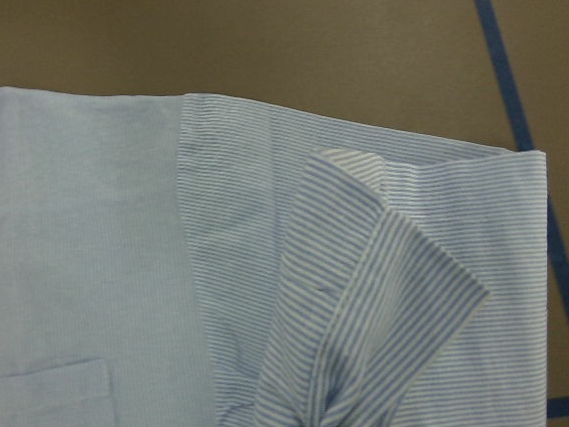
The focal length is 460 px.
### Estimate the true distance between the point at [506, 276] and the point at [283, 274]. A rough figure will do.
~15 cm

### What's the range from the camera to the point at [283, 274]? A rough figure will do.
~18 cm

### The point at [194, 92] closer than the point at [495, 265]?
no

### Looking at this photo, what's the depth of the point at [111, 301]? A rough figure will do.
~30 cm

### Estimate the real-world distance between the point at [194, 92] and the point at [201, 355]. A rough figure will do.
~18 cm

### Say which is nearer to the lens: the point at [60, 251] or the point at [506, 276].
the point at [506, 276]

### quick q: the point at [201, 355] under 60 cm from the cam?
yes

